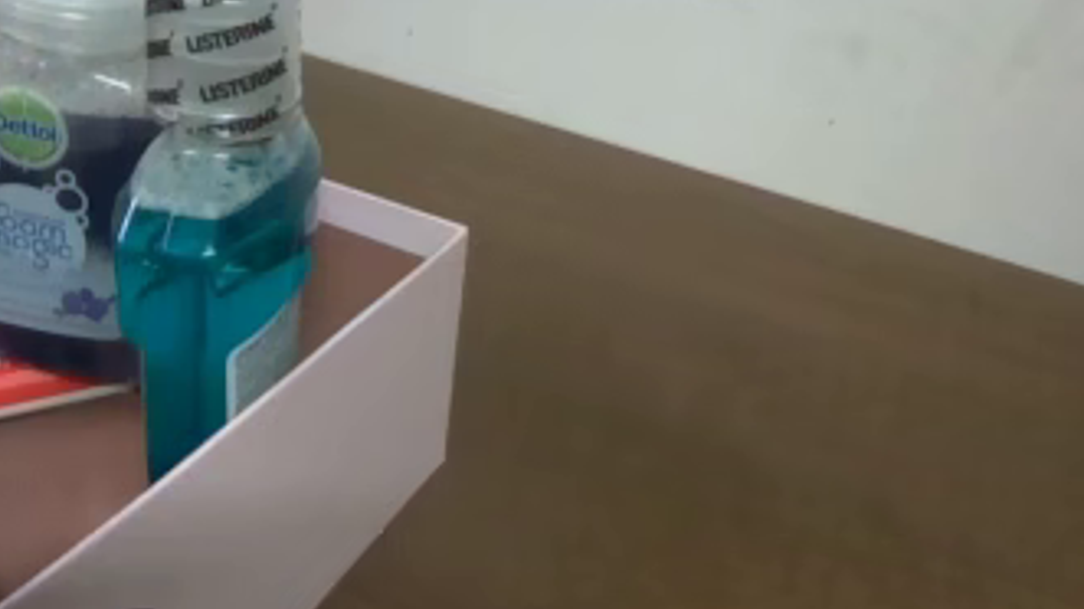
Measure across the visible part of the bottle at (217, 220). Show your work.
Physical size ~ 4.3 cm
Opposite edges: (118, 211), (314, 230)
Size in the image = sqrt((314 - 118)**2 + (230 - 211)**2) = 197 px
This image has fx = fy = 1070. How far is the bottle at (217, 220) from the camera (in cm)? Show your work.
Distance from the camera = focal length * physical size / size in the image = 1070 * 4.3 / 197 = 23.4 cm
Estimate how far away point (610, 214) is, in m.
0.57
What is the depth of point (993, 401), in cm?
47.9
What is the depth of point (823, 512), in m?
0.39
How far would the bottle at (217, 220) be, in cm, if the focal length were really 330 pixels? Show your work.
Distance from the camera = focal length * physical size / size in the image = 330 * 4.3 / 197 = 7.2 cm
